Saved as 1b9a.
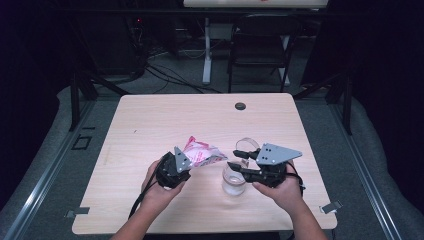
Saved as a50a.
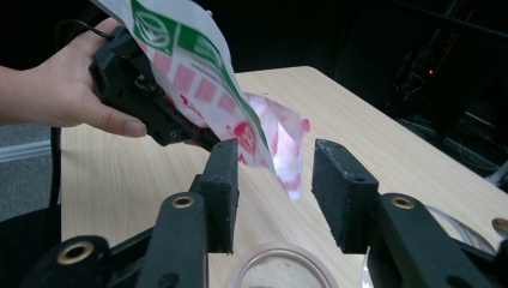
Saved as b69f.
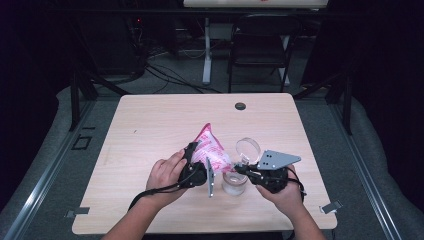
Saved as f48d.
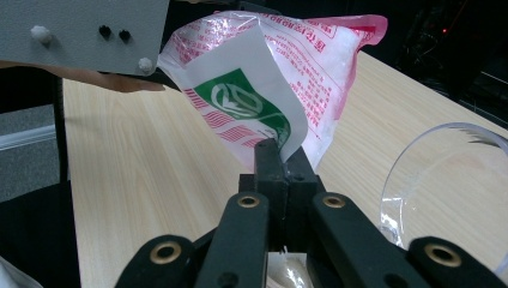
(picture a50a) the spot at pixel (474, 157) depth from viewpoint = 1.64 m
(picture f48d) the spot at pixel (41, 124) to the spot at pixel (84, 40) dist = 1.48 m
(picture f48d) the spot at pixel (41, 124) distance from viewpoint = 1.23 m
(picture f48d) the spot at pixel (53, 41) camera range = 0.09 m
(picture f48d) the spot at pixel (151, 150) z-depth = 0.33 m
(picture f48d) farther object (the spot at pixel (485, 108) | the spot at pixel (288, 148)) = the spot at pixel (485, 108)
